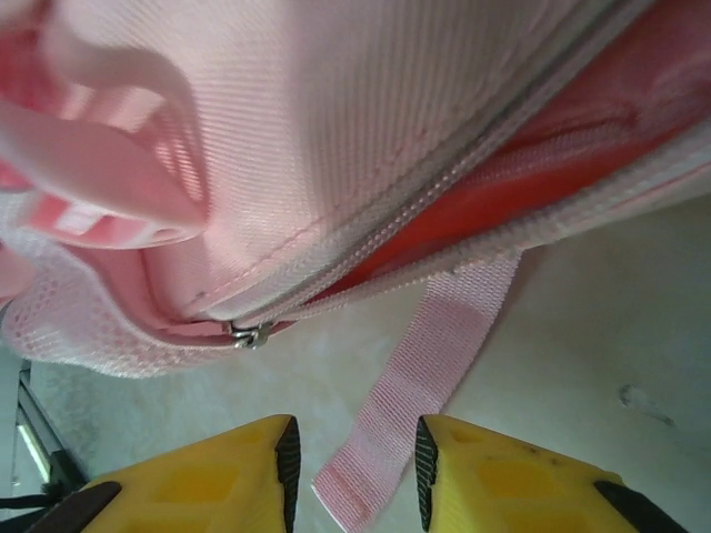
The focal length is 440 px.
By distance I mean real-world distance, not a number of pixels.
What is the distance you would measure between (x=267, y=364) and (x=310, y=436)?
40 mm

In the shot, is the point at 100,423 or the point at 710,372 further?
the point at 100,423

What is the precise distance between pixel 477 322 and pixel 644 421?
4.7cm

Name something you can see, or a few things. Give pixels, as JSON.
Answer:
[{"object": "zip", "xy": [444, 183]}]

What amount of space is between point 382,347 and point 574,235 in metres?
0.072

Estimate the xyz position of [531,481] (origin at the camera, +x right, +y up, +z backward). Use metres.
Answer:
(0.028, -0.034, -0.070)

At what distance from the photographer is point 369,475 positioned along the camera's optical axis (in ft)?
0.510

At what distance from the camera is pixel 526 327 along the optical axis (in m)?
0.119

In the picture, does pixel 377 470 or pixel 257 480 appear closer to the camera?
pixel 257 480

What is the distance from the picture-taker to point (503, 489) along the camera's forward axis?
71mm

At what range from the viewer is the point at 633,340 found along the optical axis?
0.101 meters

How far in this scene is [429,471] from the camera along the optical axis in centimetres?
8.4

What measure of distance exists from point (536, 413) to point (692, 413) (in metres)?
0.034

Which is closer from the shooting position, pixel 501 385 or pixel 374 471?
pixel 501 385

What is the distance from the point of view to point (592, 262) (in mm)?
108

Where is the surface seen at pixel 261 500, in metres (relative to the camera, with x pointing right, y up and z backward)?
(-0.015, -0.036, -0.067)

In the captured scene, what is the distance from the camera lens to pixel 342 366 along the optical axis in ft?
0.545

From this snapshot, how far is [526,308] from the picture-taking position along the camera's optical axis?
0.390ft
